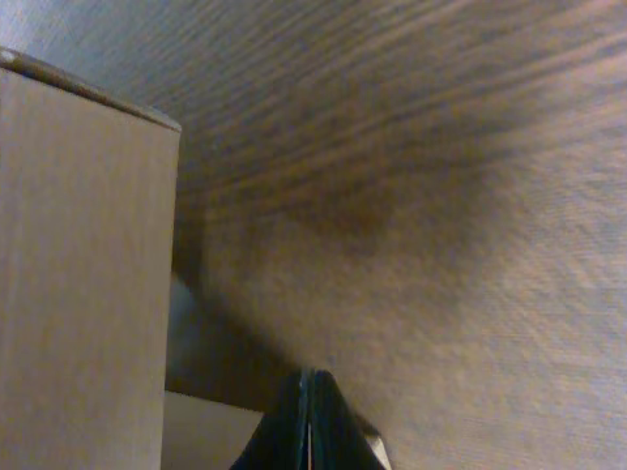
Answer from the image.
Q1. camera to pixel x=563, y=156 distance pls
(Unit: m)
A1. 0.090 m

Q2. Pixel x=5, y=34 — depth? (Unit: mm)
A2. 235 mm

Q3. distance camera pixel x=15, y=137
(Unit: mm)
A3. 78 mm

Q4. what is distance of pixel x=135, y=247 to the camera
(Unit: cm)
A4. 9.4 cm

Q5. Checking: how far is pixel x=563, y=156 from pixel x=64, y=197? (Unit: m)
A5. 0.104 m

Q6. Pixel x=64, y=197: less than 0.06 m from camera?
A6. No

